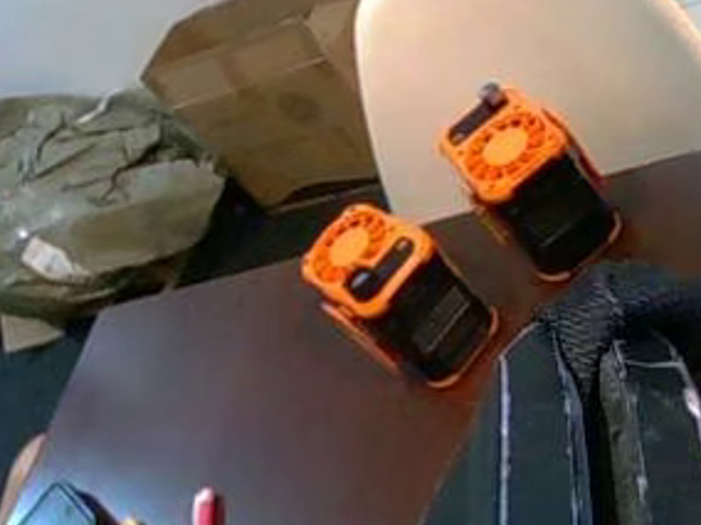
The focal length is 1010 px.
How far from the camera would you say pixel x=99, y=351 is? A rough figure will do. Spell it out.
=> Thirty-five inches.
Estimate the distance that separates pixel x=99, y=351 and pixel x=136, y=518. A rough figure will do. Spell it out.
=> Eight inches.
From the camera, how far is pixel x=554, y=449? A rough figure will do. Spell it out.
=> Three inches.
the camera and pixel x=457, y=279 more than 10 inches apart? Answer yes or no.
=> Yes.
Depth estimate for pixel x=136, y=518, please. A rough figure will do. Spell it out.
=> Twenty-eight inches.
